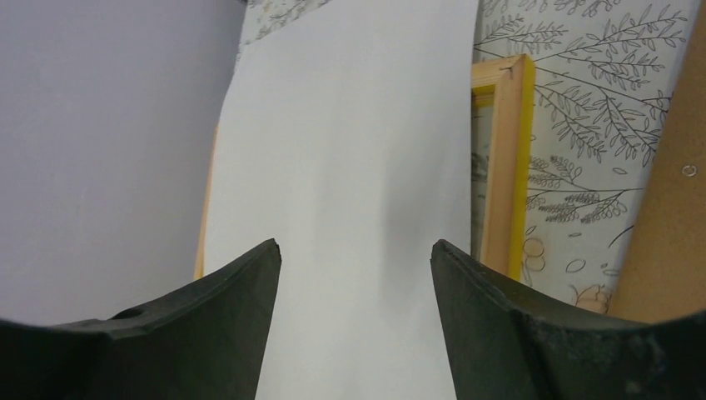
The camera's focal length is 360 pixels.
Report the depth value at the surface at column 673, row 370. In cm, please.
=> 3.9 cm
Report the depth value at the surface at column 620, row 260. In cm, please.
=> 16.5 cm
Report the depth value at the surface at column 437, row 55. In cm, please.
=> 24.7 cm
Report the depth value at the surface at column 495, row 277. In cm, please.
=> 10.0 cm
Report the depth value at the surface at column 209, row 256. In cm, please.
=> 39.6 cm
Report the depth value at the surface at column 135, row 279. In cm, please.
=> 43.5 cm
